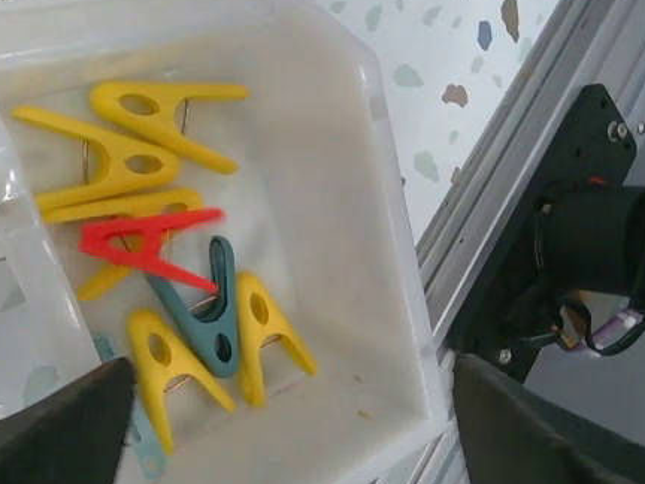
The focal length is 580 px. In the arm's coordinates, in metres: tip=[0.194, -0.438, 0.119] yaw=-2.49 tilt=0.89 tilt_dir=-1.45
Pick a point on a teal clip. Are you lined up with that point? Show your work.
Teal clip: pixel (208, 327)
Spot straight below the gripper: (172, 309)
Gap right in the picture ≈ 0.013 m
Gap up in the picture ≈ -0.008 m
Picture right, in the arm's axes = (cos(yaw), sin(yaw)) = (cos(-2.49), sin(-2.49)) = (-0.795, -0.606)
Picture up, in the arm's axes = (-sin(yaw), cos(yaw)) = (0.606, -0.795)
Move = gap right × picture right + gap up × picture up = 0.013 × (-0.795, -0.606) + (-0.008) × (0.606, -0.795) = (-0.015, -0.002) m
Target = tip + move = (0.194, -0.438) + (-0.015, -0.002) = (0.179, -0.440) m
Distance to move = √((-0.015)² + (-0.002)²) = 0.015 m
Lined up (within 0.02 m)? 0.015 < 0.02, so yes
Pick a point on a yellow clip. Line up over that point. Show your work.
Yellow clip: pixel (156, 99)
Spot straight below the gripper: (172, 309)
Gap right in the picture ≈ -0.006 m
Gap up in the picture ≈ 0.079 m
Picture right, in the arm's axes = (cos(yaw), sin(yaw)) = (cos(-2.49), sin(-2.49)) = (-0.795, -0.606)
Picture up, in the arm's axes = (-sin(yaw), cos(yaw)) = (0.606, -0.795)
Move = gap right × picture right + gap up × picture up = -0.006 × (-0.795, -0.606) + 0.079 × (0.606, -0.795) = (0.053, -0.059) m
Target = tip + move = (0.194, -0.438) + (0.053, -0.059) = (0.247, -0.497) m
Distance to move = √(0.053² + (-0.059)²) = 0.079 m
Lined up before the move (within 0.02 m)? 0.079 ≥ 0.02, so no
